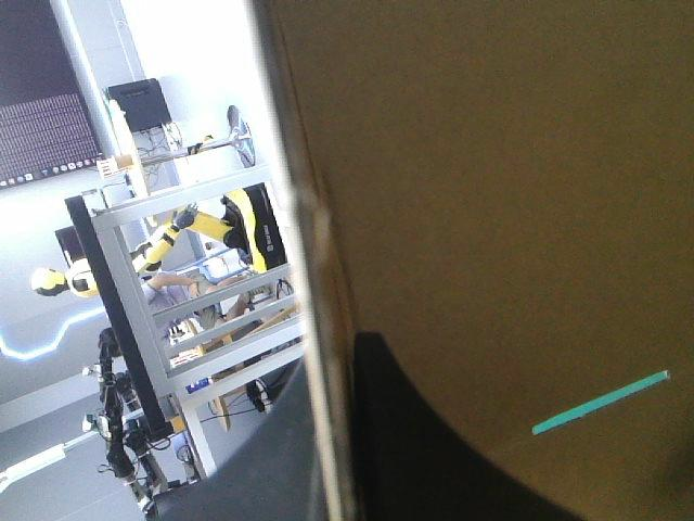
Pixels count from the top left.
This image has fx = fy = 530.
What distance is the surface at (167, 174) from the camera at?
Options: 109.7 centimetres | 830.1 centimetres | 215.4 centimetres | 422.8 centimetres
422.8 centimetres
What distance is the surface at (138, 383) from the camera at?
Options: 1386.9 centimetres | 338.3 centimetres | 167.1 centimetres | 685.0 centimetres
167.1 centimetres
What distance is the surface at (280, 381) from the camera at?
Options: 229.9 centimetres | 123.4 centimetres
229.9 centimetres
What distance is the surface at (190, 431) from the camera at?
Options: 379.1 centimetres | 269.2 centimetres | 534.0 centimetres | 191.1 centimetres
191.1 centimetres
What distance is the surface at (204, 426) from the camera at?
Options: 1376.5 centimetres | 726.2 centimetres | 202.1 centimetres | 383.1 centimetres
202.1 centimetres
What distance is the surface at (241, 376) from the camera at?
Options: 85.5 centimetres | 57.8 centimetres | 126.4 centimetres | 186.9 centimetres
186.9 centimetres
